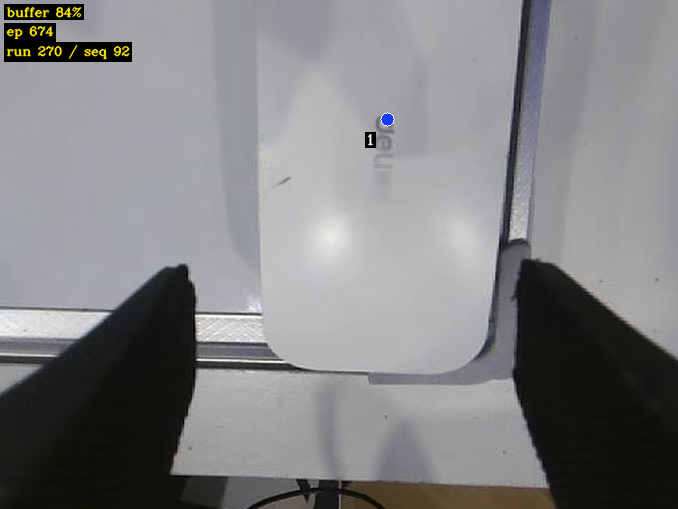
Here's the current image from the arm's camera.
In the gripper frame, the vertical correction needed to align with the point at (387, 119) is 2 cm up.
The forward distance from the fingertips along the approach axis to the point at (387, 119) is 5 cm.
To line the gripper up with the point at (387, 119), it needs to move 1 cm right.
